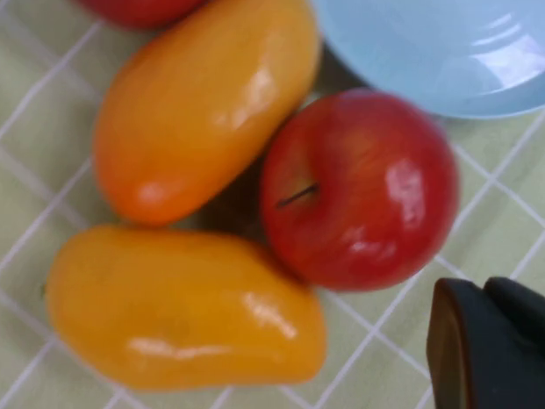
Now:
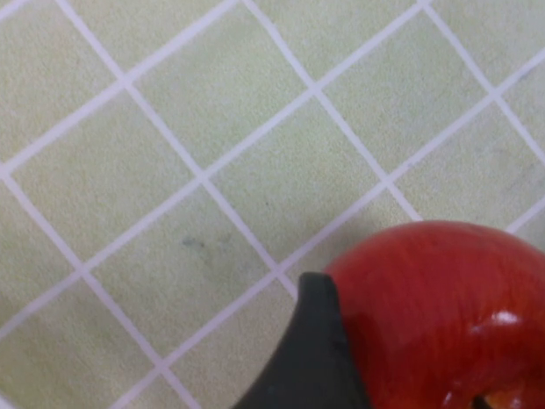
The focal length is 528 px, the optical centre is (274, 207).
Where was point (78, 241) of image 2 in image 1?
out of view
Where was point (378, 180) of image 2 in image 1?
out of view
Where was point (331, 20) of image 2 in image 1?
out of view
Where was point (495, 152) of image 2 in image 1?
out of view
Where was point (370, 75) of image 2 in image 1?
out of view
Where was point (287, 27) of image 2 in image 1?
out of view
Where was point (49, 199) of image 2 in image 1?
out of view
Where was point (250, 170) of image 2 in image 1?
out of view
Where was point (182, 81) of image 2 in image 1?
out of view
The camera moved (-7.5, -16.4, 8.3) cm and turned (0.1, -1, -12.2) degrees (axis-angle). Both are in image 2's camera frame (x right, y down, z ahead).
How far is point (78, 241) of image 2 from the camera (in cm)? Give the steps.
Match in image 1: out of view, so can't triangulate
Depth ≈ 17.8 cm
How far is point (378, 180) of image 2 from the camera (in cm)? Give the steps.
Match in image 1: out of view, so can't triangulate
Depth ≈ 18.9 cm
